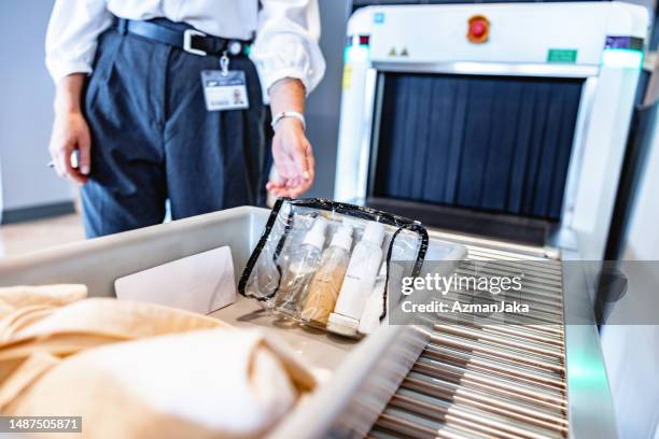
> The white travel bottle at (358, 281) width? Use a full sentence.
The breadth of the white travel bottle at (358, 281) is about 3.5 cm.
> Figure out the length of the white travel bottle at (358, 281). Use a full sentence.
At its longest, the white travel bottle at (358, 281) measures roughly 14.0 cm.
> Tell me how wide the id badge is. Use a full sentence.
The id badge is approximately 9.4 cm in width.
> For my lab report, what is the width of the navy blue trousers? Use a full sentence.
The real width of the navy blue trousers is roughly 36.8 cm.
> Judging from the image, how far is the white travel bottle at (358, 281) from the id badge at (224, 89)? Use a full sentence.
A straight line from the white travel bottle at (358, 281) to the id badge at (224, 89) would be 54.0 cm long.
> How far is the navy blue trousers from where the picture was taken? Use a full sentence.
The depth of the navy blue trousers is 117.4 cm.
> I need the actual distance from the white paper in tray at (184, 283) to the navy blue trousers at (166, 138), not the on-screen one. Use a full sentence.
A straight line from the white paper in tray at (184, 283) to the navy blue trousers at (166, 138) would be 43.3 cm long.
